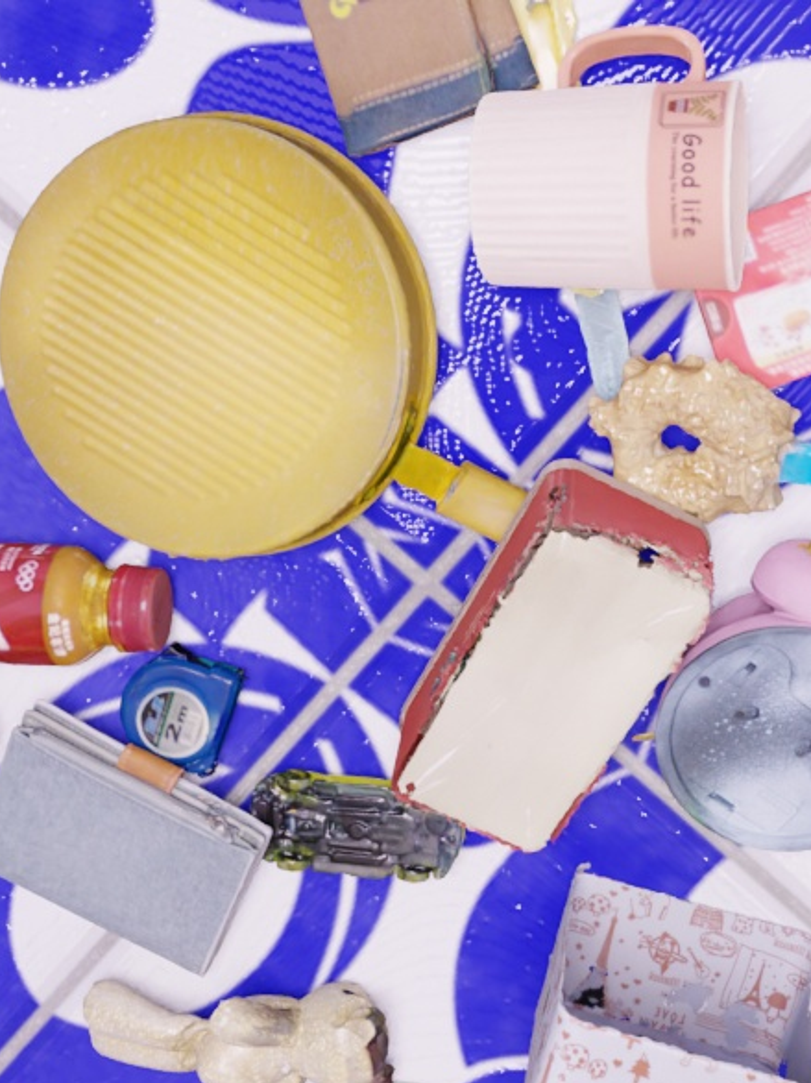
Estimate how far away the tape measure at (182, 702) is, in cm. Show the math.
Edge pixels: (198, 654), (159, 757)
Physical span: about 5.3 cm
Apparent span = sqrt((198 - 159)^2 + (757 - 654)^2) = 110 px
Focal length: about 1700 px
Depth = focal length * physical span / apparent span = 1700 * 5.3 / 110 = 81.9 cm
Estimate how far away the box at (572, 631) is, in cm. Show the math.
Edge pixels: (656, 499), (463, 826)
Physical span: about 16.7 cm
Apparent span = sqrt((656 - 463)^2 + (826 - 499)^2) = 380 px
Depth = focal length * physical span / apparent span = 1700 * 16.7 / 380 = 74.7 cm
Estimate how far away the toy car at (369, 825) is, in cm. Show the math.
Edge pixels: (248, 811), (464, 831)
Physical span: about 10.5 cm
Apparent span = sqrt((464 - 248)^2 + (831 - 811)^2) = 217 px
Depth = focal length * physical span / apparent span = 1700 * 10.5 / 217 = 82.3 cm
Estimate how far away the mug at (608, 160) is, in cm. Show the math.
Edge pixels: (468, 160), (747, 160)
Physical span: about 11.6 cm
Apparent span = 747 - 468 = 279 px
Depth = focal length * physical span / apparent span = 1700 * 11.6 / 279 = 70.7 cm
